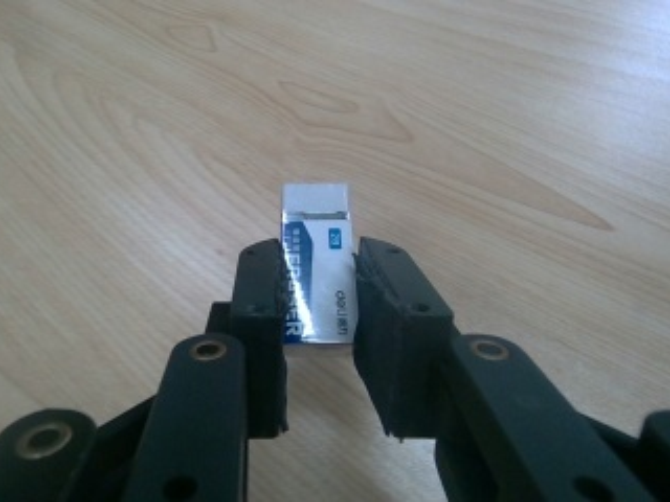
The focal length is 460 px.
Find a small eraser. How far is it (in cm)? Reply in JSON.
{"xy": [317, 245], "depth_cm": 9.6}
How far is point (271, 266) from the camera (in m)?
0.088
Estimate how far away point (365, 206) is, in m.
0.160
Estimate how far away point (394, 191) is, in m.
0.162
